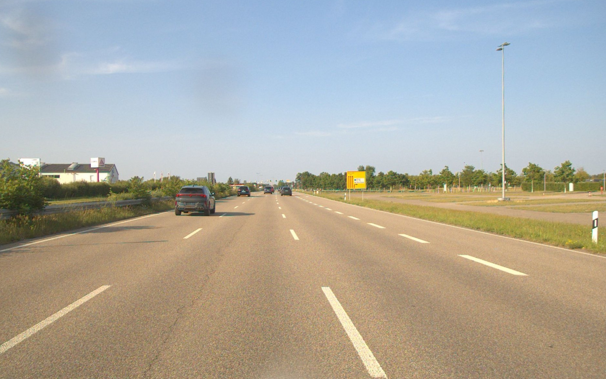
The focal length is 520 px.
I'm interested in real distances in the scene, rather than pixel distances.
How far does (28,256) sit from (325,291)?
7161 millimetres

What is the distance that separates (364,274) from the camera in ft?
31.3

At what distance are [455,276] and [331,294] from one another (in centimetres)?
299

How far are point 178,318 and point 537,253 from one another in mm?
10401

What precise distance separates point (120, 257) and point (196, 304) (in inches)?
208

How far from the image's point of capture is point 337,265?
34.9 feet

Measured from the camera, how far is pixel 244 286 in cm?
818

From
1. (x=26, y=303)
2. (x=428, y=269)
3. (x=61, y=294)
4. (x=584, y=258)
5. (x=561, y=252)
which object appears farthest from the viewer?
(x=561, y=252)

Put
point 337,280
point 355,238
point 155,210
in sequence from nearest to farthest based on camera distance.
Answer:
point 337,280, point 355,238, point 155,210

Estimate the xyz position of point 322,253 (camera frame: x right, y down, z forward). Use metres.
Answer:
(0.47, 1.46, 12.61)

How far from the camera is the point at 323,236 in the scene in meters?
17.2

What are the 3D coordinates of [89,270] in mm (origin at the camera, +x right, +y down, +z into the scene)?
(-3957, 1420, 9714)

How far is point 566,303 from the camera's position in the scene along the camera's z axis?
7.34m

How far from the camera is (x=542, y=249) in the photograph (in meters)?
14.3

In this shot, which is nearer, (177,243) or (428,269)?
(428,269)

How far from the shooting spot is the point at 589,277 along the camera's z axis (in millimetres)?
9515

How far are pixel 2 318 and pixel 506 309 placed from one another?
246 inches

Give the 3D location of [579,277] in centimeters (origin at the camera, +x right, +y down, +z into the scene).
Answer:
(507, 154, 960)

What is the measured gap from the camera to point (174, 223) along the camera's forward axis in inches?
886

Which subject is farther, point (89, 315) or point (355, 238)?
point (355, 238)

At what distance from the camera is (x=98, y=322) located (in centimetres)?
597

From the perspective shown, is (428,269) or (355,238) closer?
(428,269)

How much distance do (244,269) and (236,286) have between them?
1.85m
